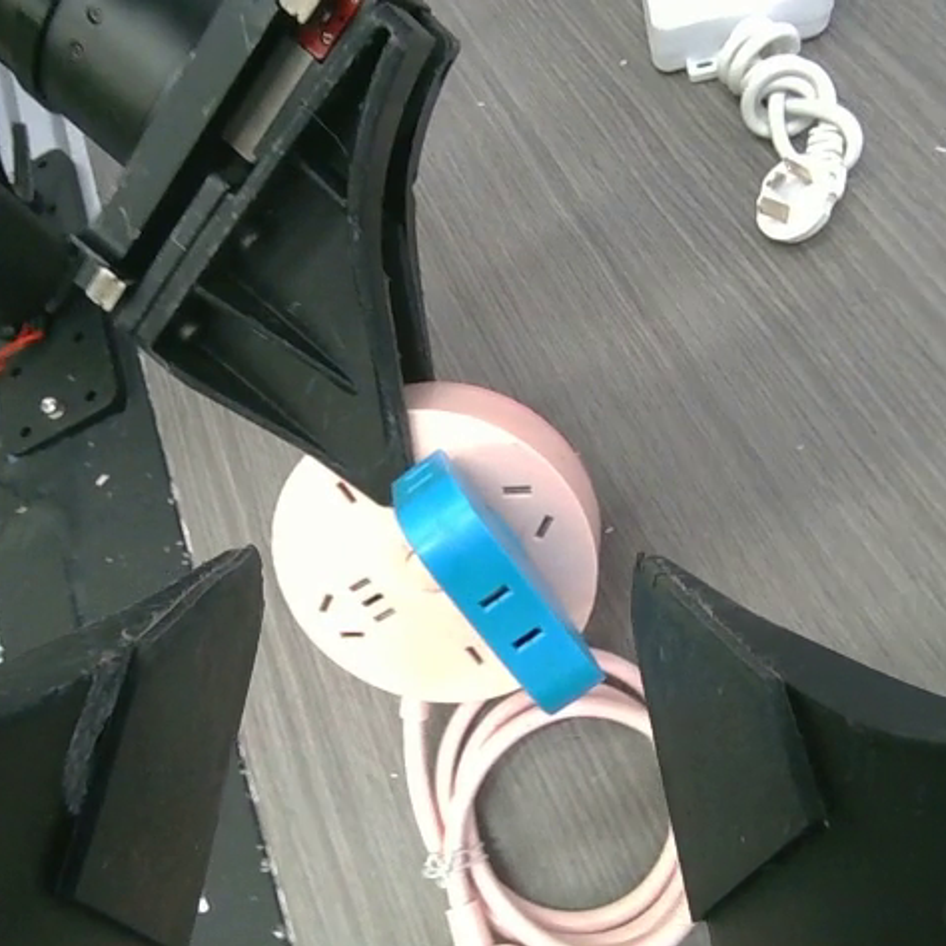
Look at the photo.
quick one: does the round socket near column 324, row 559 have to move left or right to line up with the gripper? Answer in JSON.
Answer:
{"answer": "right"}
With respect to the plug near column 493, row 589, is the round socket near column 324, row 559 on the right or the left as seen in the photo? Answer in JSON.
Answer:
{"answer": "left"}
